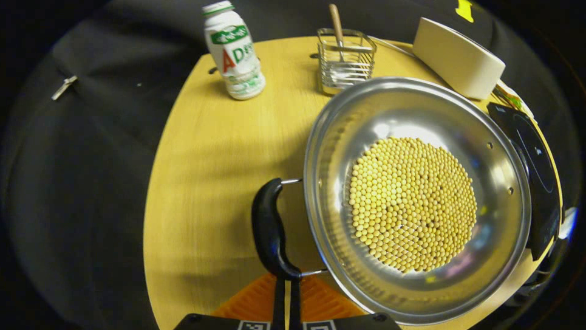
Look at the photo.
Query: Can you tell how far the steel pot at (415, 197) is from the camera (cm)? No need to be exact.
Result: 18 cm.
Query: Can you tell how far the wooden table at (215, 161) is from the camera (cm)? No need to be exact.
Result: 23 cm.
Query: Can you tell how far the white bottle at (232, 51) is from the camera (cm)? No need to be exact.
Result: 21 cm.
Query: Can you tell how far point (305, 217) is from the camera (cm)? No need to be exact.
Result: 19 cm.
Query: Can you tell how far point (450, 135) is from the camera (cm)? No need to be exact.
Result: 19 cm.
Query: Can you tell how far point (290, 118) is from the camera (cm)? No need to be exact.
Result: 27 cm.
